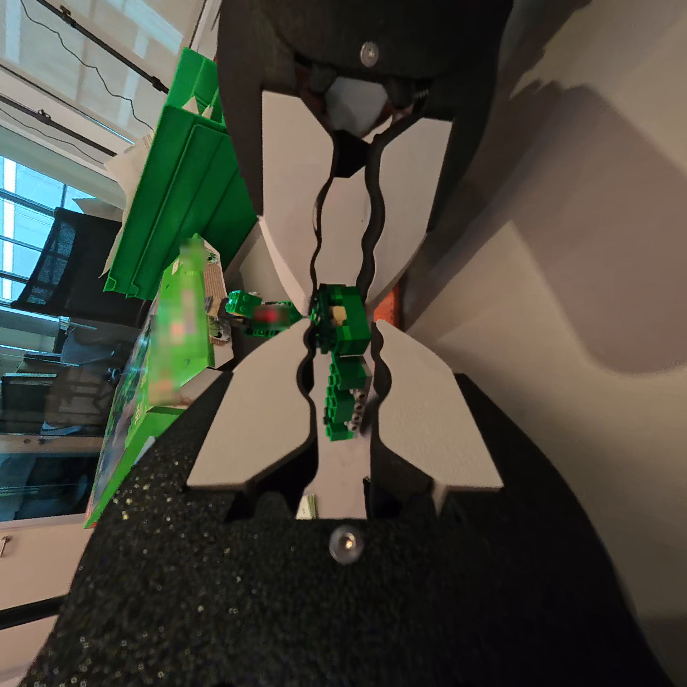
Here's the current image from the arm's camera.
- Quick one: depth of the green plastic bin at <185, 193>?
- Approx. 33.3 cm
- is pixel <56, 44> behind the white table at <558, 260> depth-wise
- Yes
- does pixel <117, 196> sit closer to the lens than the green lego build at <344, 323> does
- No
